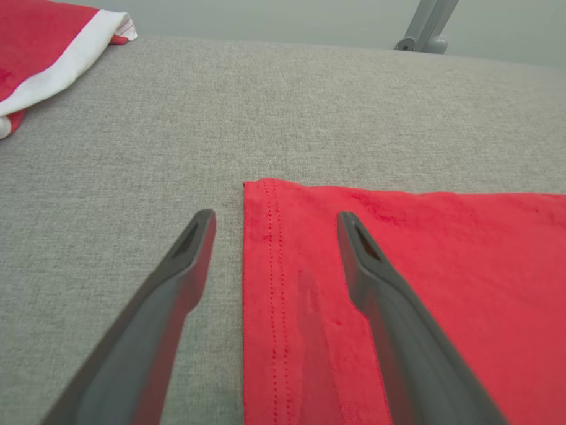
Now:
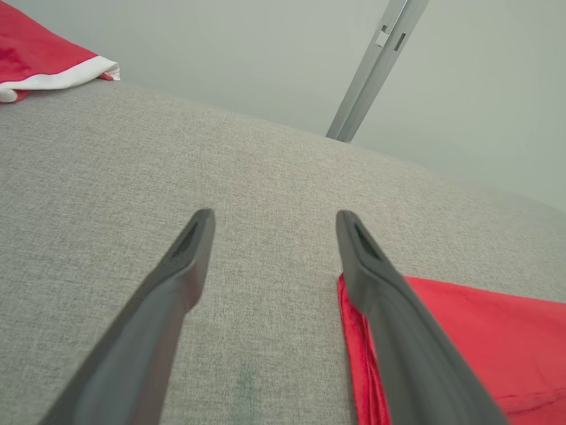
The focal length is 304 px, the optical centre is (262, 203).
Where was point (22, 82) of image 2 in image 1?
[9, 99]
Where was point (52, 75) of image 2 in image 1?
[47, 71]
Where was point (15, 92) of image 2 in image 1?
[6, 119]
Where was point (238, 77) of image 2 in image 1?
out of view
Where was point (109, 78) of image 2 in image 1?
[122, 40]
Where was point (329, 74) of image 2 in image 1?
out of view
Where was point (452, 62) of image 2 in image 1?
out of view
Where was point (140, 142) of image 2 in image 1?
[198, 162]
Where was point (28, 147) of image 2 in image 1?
[50, 221]
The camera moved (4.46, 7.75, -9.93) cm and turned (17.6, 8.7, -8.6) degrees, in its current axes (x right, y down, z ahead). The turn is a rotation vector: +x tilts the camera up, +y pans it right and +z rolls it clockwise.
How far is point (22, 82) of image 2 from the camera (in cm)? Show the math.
In image 1: (9, 99)
Lens distortion: too large to triangulate
Depth by eye ≈ 27.1 cm
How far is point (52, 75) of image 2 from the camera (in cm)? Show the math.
In image 1: (47, 71)
Lens distortion: small
Corrected for the turn = (47, 71) rotated by (-17.6, -8.7, 8.6) degrees = (13, 129)
Disparity in y = 129 - 75 = 54 px
Pixels from centre = 129 - 203 = -74 px
Depth = (focal length · move down - pixels from centre · move ahead) / disparity = (304 · 7.75 - (-74) · (-9.93)) / 54 = (2356 - 734.82) / 54 = 1621.18 / 54 = 30.0 cm
